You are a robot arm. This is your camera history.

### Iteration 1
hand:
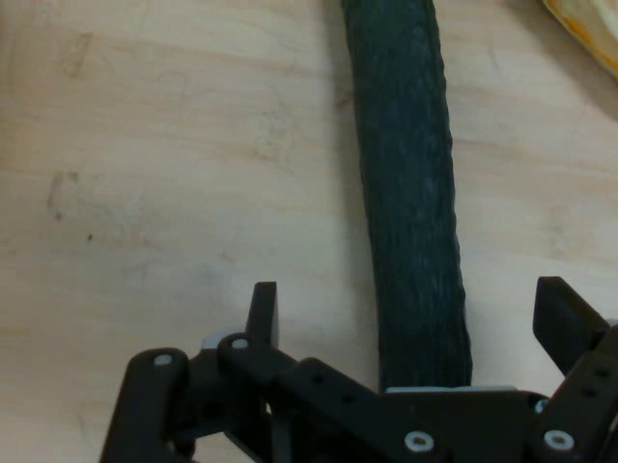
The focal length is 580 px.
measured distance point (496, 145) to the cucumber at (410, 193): 6.5 cm.

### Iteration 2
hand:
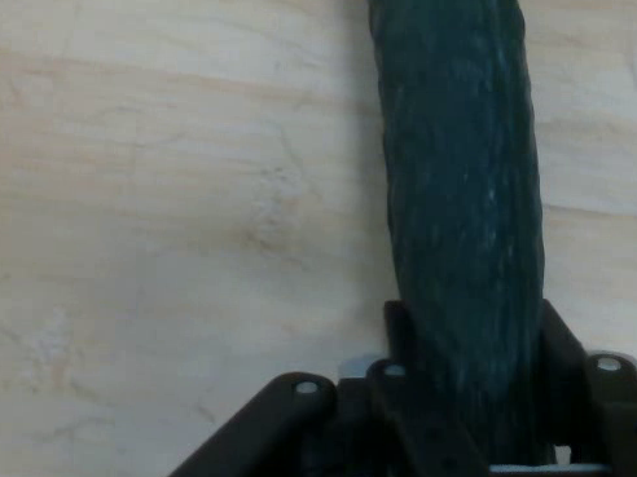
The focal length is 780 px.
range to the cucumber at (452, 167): 17.0 cm.
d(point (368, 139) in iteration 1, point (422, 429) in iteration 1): 15.0 cm.
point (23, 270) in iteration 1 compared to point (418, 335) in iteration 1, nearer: Point (418, 335) in iteration 1.

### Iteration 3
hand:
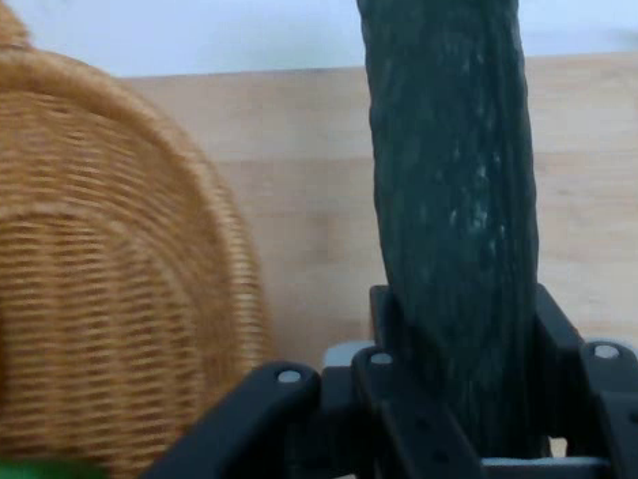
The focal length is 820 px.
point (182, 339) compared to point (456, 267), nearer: Point (456, 267).
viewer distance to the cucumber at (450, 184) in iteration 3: 16.0 cm.
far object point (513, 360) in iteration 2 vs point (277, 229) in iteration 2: Point (277, 229) in iteration 2.

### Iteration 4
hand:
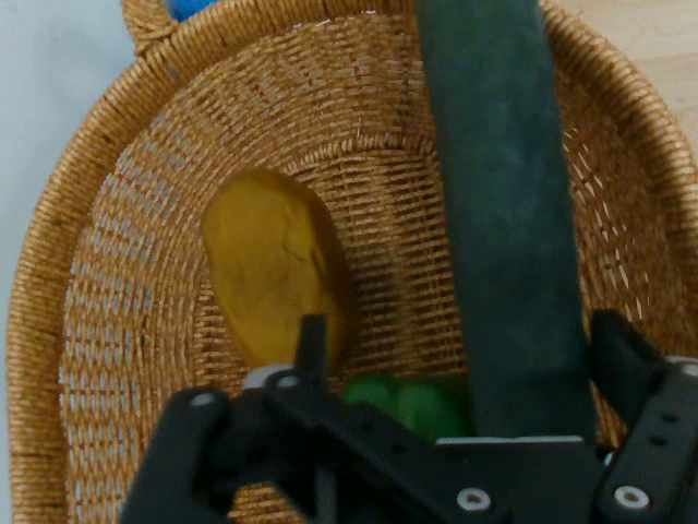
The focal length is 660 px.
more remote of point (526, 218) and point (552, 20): Point (552, 20).
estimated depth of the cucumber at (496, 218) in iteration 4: 16.3 cm.
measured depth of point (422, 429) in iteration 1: 9.7 cm.
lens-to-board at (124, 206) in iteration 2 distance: 22.0 cm.
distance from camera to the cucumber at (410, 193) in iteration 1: 21.7 cm.
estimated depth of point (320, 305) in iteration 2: 20.8 cm.
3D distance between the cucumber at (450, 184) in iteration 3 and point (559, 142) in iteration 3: 20.5 cm.
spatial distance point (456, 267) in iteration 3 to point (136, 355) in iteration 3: 21.4 cm.
